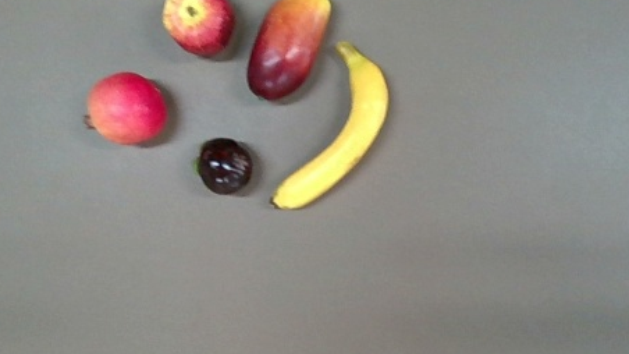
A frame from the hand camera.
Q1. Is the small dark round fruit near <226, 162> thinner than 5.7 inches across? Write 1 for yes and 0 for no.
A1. 1

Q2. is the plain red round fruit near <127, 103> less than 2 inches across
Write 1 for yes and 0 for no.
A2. 0

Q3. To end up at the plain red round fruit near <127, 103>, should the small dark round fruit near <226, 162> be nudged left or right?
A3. Left

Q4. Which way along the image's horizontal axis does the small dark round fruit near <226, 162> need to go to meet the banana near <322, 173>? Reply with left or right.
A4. Right

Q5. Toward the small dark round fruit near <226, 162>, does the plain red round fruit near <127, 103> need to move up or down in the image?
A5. Down

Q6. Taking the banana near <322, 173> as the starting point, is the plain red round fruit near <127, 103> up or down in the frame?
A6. Up

